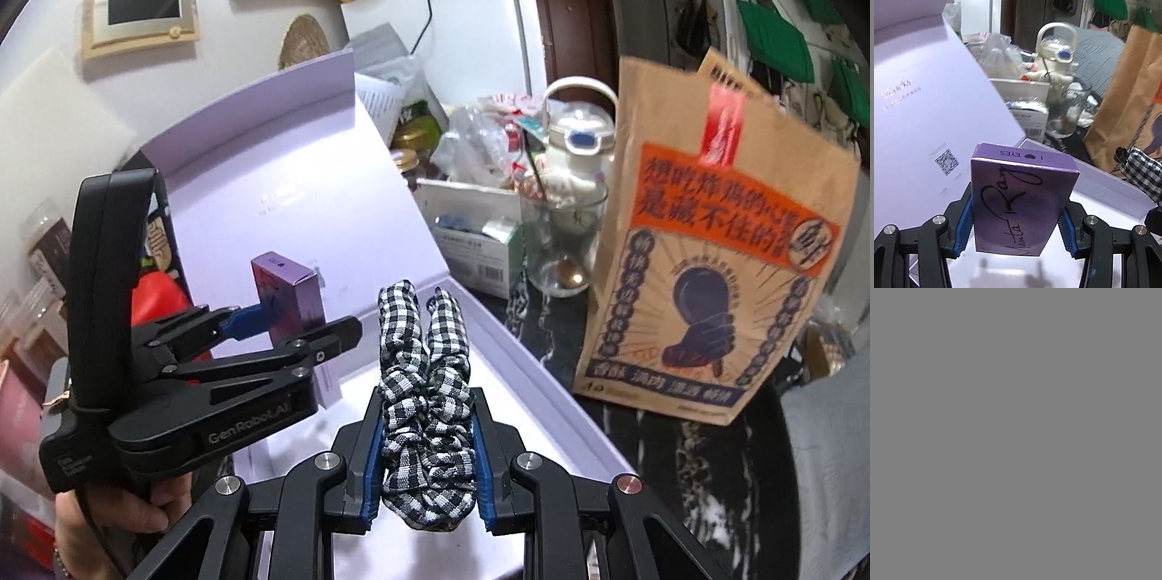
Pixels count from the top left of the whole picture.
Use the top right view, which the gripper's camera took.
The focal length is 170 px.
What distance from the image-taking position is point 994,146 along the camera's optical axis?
0.271ft

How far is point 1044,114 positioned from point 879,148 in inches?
9.02

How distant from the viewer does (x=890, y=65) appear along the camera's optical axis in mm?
126

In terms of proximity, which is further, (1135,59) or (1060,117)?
(1060,117)

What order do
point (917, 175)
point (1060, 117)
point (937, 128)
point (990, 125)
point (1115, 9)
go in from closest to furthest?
point (917, 175) < point (937, 128) < point (990, 125) < point (1060, 117) < point (1115, 9)

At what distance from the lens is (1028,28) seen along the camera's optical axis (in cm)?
272.9

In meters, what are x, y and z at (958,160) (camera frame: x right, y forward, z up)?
(-0.059, 0.162, -0.016)

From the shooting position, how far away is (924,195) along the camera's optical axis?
13.2cm

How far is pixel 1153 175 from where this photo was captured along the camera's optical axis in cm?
8.0

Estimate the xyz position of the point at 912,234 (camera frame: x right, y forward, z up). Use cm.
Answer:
(-5.2, 6.7, -4.6)

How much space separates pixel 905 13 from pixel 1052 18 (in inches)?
111.95

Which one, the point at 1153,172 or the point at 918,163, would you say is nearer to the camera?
the point at 1153,172

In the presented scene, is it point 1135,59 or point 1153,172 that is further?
point 1135,59

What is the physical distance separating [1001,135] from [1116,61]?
1.593ft

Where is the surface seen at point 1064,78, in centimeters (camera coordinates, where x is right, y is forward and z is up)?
(9.5, 32.8, 13.2)

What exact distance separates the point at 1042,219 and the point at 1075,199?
0.163 m

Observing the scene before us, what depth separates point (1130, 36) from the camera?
160 millimetres

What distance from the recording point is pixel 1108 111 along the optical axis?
0.767 ft

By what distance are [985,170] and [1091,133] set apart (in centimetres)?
25.6

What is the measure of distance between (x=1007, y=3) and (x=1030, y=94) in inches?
145.13

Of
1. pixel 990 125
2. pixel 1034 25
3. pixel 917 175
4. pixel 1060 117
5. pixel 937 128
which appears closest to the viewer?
pixel 917 175

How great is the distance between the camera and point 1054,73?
33.1cm

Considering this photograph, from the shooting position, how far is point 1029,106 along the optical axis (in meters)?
0.272
